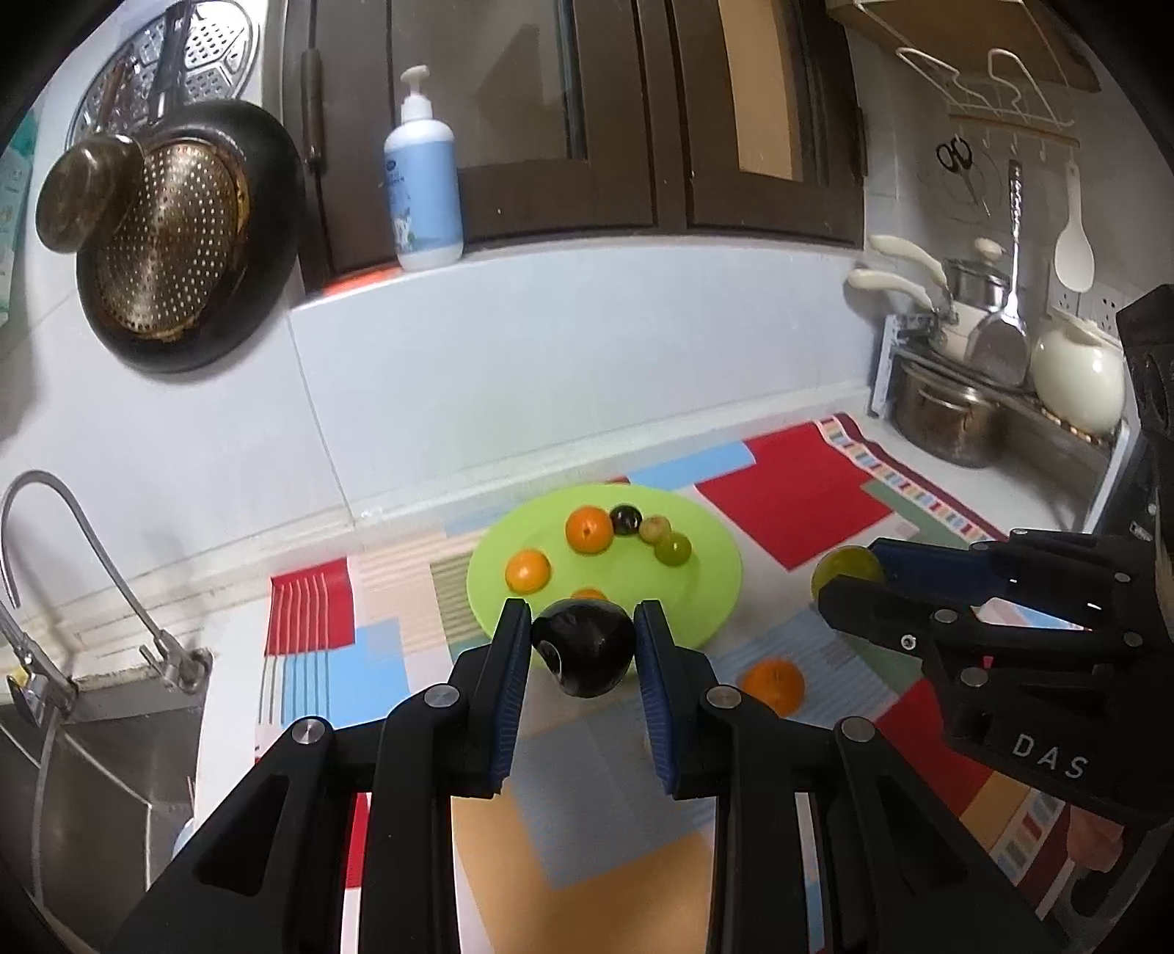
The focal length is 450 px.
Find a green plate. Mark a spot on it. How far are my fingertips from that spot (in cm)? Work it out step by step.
Where the fingertips would meet: at (580, 615), depth ~ 13.1 cm
Green plate: at (698, 594), depth ~ 32.8 cm
Forward = object depth - fingertip depth = 32.8 - 13.1 = 19.7 cm
Right of the fingertips ~ 8.9 cm
Down from the fingertips ~ 3.8 cm
Straight-line distance = sqrt(forward**2 + right**2 + down**2) = sqrt(19.7**2 + 8.9**2 + 3.8**2) = 21.9 cm
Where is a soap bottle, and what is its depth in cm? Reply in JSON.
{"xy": [417, 150], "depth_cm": 25.6}
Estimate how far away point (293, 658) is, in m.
0.29
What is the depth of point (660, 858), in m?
0.18
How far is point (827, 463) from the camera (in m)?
0.48
